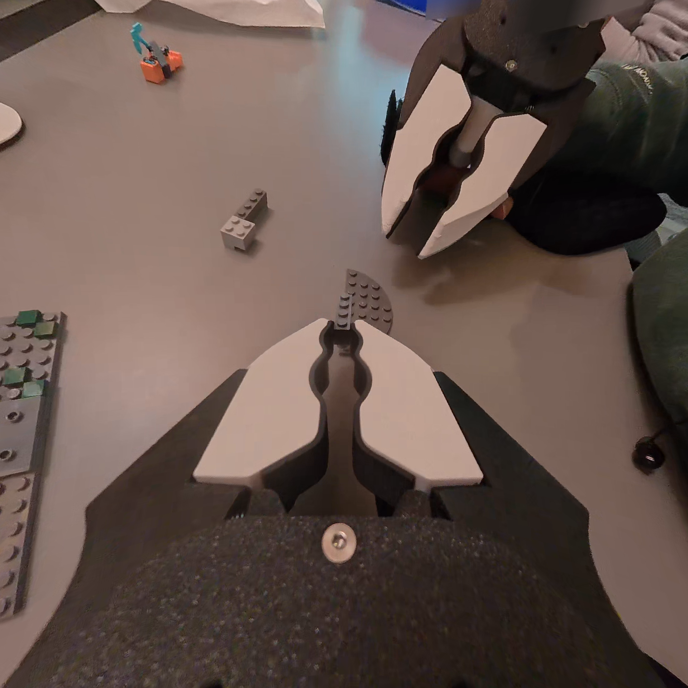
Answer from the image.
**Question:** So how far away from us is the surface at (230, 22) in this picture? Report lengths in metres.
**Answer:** About 0.324 metres

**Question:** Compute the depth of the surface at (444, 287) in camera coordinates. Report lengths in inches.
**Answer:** About 8.3 inches

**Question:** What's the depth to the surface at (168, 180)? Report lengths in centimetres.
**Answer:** About 21.2 centimetres

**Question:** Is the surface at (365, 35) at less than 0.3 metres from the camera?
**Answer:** Nope

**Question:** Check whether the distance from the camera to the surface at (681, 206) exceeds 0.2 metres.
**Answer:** Yep

